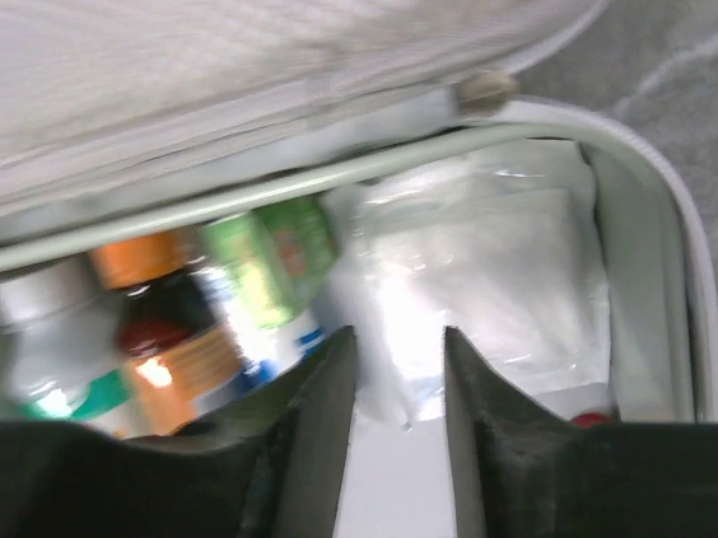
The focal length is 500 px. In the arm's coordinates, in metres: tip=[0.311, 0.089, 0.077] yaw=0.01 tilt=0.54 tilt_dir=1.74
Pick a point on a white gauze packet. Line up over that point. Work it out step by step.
White gauze packet: at (490, 260)
Where the gripper would land: (419, 274)
Error right in the image ≈ 0.028 m
Error up in the image ≈ 0.008 m
Image right, in the arm's axes = (cos(yaw), sin(yaw)) = (cos(0.01), sin(0.01)) = (1.000, 0.010)
Image up, in the arm's axes = (-sin(yaw), cos(yaw)) = (-0.010, 1.000)
Move = error right × image right + error up × image up = 0.028 × (1.000, 0.010) + 0.008 × (-0.010, 1.000) = (0.028, 0.008) m
Goal = tip + move = (0.311, 0.089) + (0.028, 0.008) = (0.339, 0.097) m
Length of the move = √(0.028² + 0.008²) = 0.029 m
Lined up already (within 0.02 m)? 0.029 ≥ 0.02, so no
